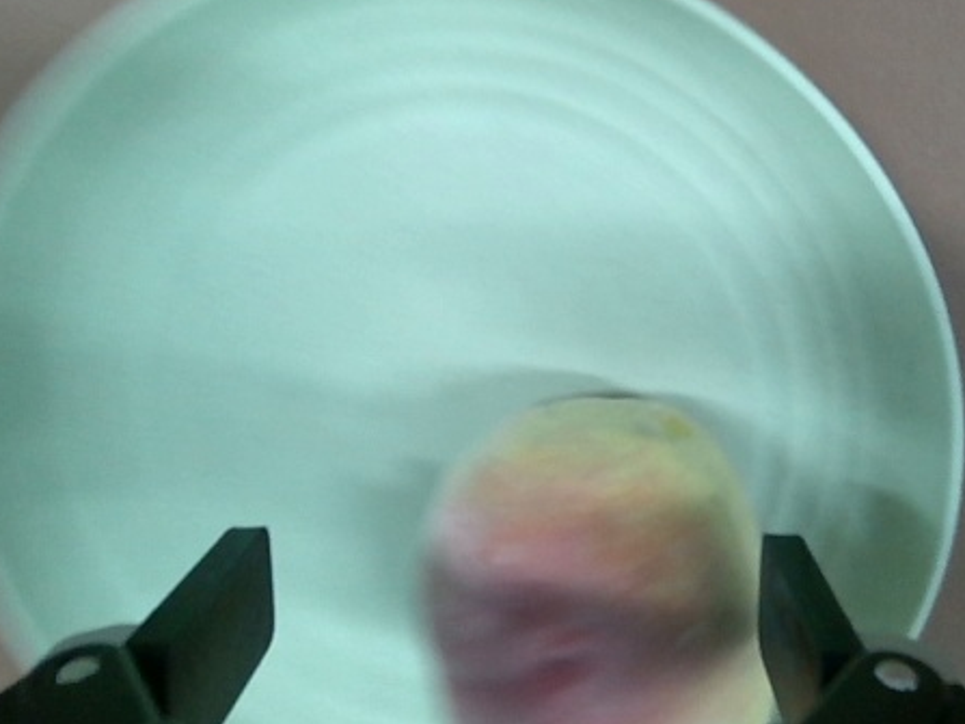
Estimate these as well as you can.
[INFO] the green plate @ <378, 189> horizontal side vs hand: Left
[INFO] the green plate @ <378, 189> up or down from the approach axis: Up
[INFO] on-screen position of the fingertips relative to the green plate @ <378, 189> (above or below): Below
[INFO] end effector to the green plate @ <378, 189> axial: 3.8 centimeters
